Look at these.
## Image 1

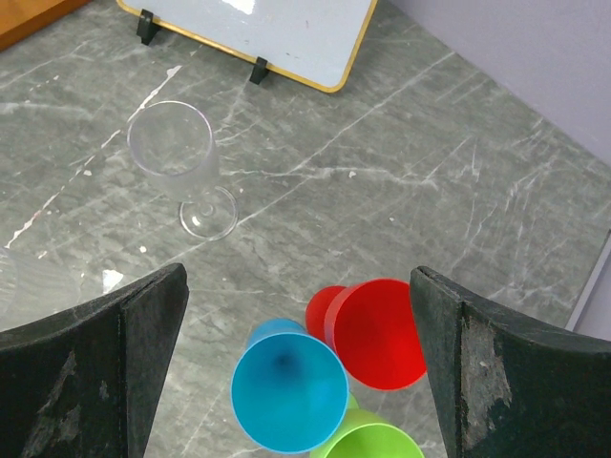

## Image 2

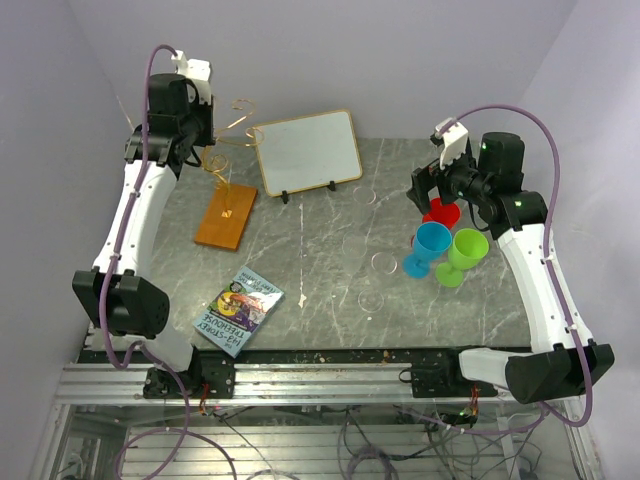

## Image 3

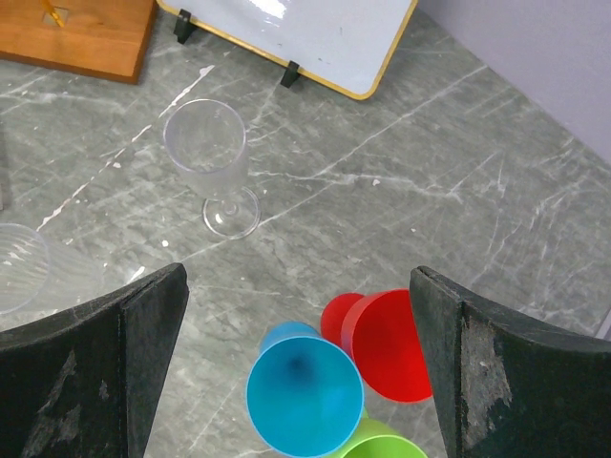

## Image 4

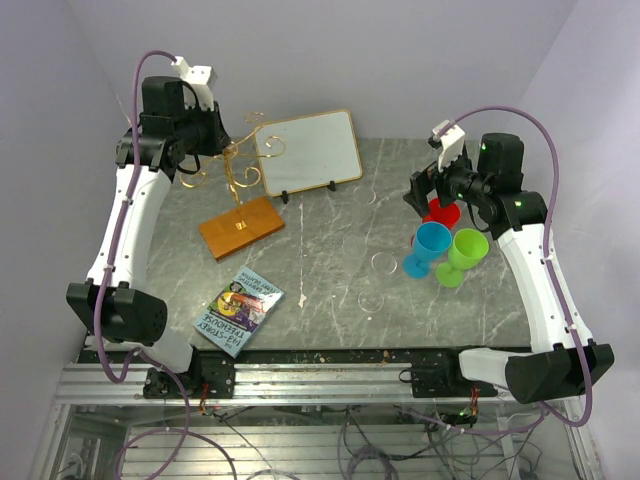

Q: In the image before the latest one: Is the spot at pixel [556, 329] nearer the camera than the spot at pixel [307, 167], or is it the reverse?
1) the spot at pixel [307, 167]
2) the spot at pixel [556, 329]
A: 2
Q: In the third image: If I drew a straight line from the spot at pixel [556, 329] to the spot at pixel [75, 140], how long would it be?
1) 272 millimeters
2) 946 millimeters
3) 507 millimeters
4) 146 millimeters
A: 3
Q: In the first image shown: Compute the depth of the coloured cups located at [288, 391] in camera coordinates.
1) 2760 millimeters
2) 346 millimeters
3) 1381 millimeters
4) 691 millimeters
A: 2
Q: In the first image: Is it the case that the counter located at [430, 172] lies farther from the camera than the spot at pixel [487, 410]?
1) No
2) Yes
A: 2
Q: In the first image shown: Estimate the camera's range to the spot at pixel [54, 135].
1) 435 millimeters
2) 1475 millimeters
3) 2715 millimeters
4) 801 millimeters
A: 1
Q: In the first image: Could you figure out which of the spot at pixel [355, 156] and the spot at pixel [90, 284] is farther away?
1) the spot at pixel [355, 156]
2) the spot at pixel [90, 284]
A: 1
